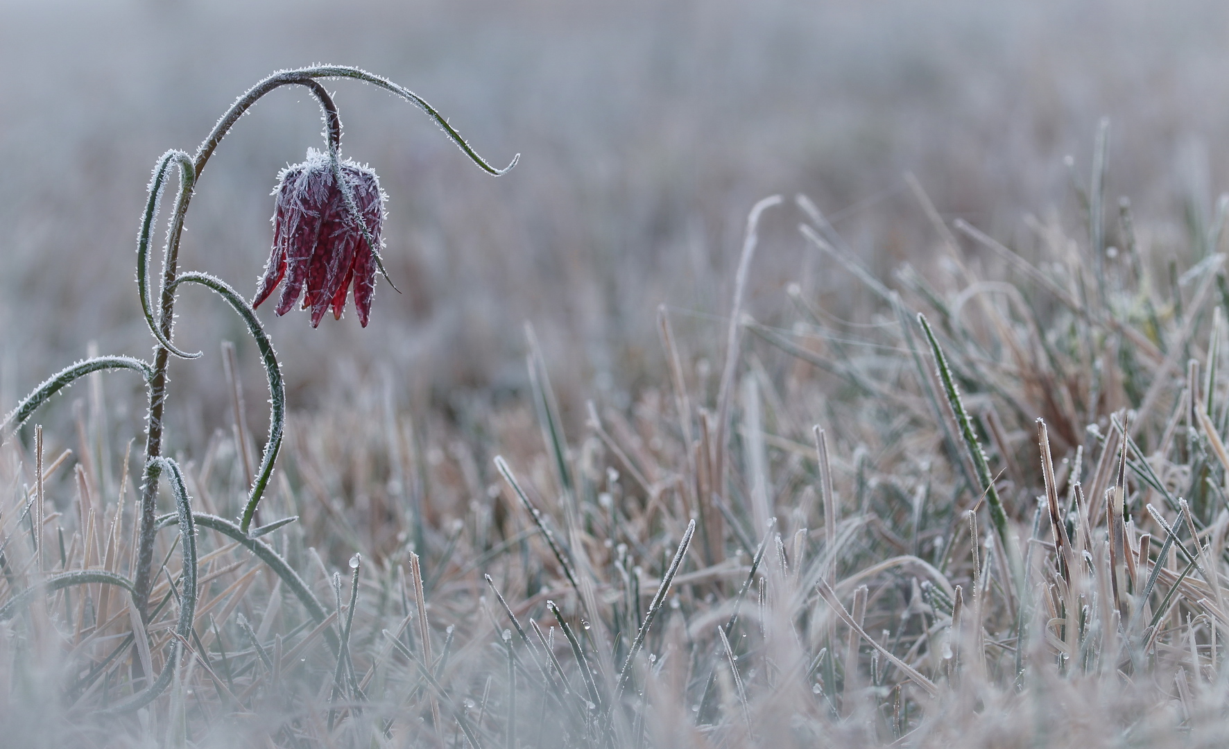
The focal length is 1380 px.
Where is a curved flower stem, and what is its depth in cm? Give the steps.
Pixel: (177, 233)
Endpoints: (133, 602), (339, 65)
Span in pixels = √((339 − 133)² + (602 − 65)²) = 575 px
Actual span ≈ 12.5 cm
Distance from the camera = focal length × actual span / span in pixels = 1380 × 12.5 / 575 = 30.0 cm
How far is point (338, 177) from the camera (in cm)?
29.8
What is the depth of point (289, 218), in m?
0.304
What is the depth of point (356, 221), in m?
0.300
